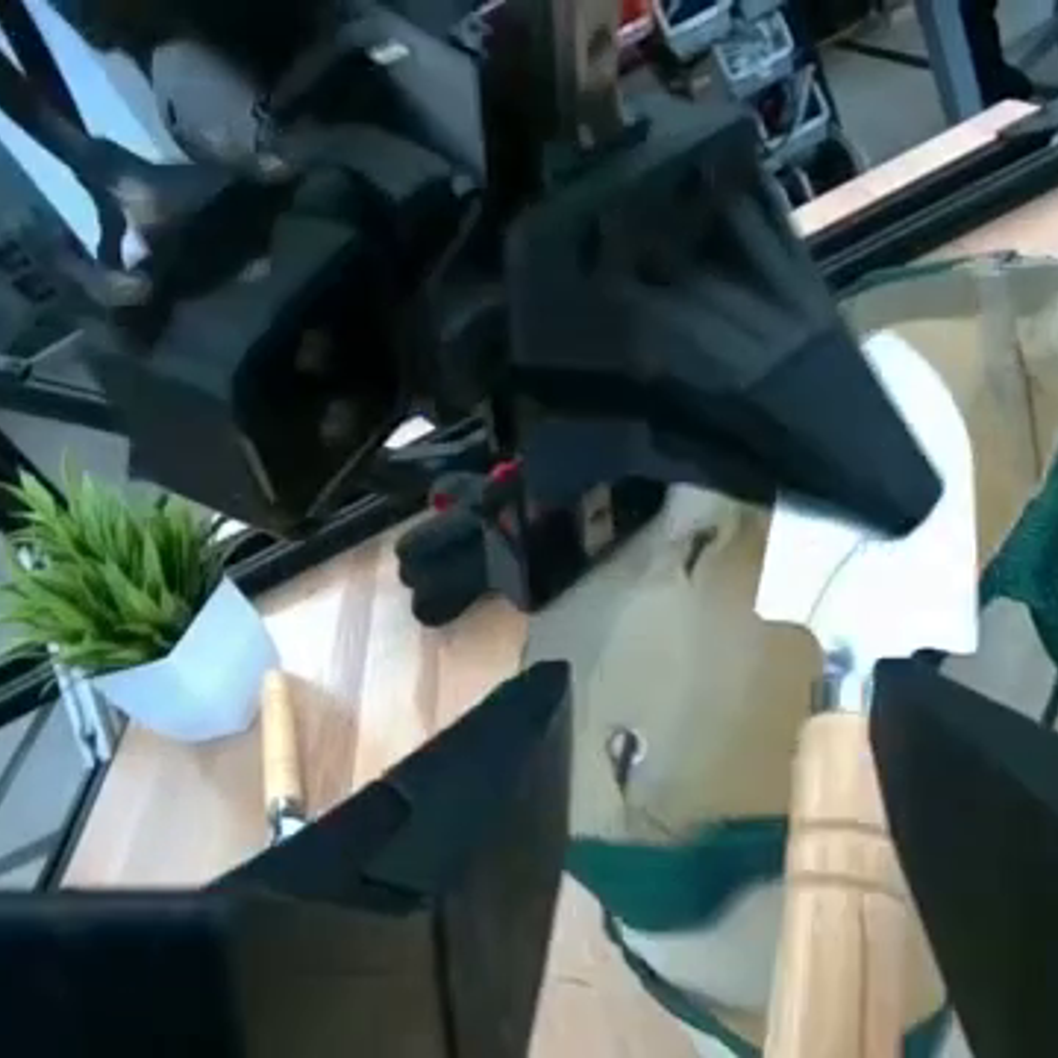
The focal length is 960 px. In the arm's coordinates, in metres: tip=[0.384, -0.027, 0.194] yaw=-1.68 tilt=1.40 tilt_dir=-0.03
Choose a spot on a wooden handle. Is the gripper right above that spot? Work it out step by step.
Wooden handle: pixel (847, 927)
Where the gripper would land: (813, 852)
Gap right in the image ≈ 0.002 m
Gap up in the image ≈ -0.009 m
Image right, in the arm's axes = (cos(yaw), sin(yaw)) = (cos(-1.68), sin(-1.68)) = (-0.109, -0.994)
Image up, in the arm's axes = (-sin(yaw), cos(yaw)) = (0.994, -0.109)
Move = gap right × image right + gap up × image up = 0.002 × (-0.109, -0.994) + (-0.009) × (0.994, -0.109) = (-0.009, -0.001) m
Goal = tip + move = (0.384, -0.027) + (-0.009, -0.001) = (0.375, -0.028) m
Distance to move = √((-0.009)² + (-0.001)²) = 0.009 m
Lined up (within 0.02 m)? 0.009 < 0.02, so yes
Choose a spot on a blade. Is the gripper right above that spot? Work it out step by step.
Blade: pixel (874, 589)
Where the gripper would land: (813, 852)
Gap right in the image ≈ 0.020 m
Gap up in the image ≈ 0.039 m
Image right, in the arm's axes = (cos(yaw), sin(yaw)) = (cos(-1.68), sin(-1.68)) = (-0.109, -0.994)
Image up, in the arm's axes = (-sin(yaw), cos(yaw)) = (0.994, -0.109)
Move = gap right × image right + gap up × image up = 0.020 × (-0.109, -0.994) + 0.039 × (0.994, -0.109) = (0.037, -0.024) m
Goal = tip + move = (0.384, -0.027) + (0.037, -0.024) = (0.421, -0.051) m
Distance to move = √(0.037² + (-0.024)²) = 0.044 m
Lined up (within 0.02 m)? 0.044 ≥ 0.02, so no
